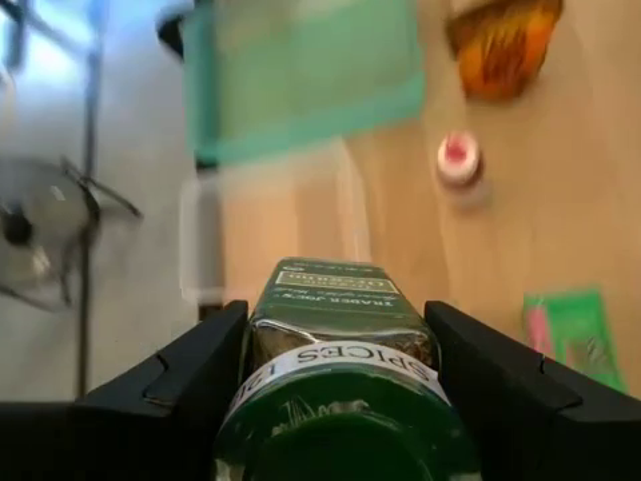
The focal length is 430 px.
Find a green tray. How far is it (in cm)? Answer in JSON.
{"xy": [305, 72], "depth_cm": 49.7}
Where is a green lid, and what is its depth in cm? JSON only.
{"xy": [343, 414], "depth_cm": 6.7}
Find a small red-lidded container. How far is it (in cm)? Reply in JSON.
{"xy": [458, 155], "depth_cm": 30.1}
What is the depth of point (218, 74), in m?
0.550
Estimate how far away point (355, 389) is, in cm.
6.8
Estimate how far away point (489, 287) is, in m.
0.368
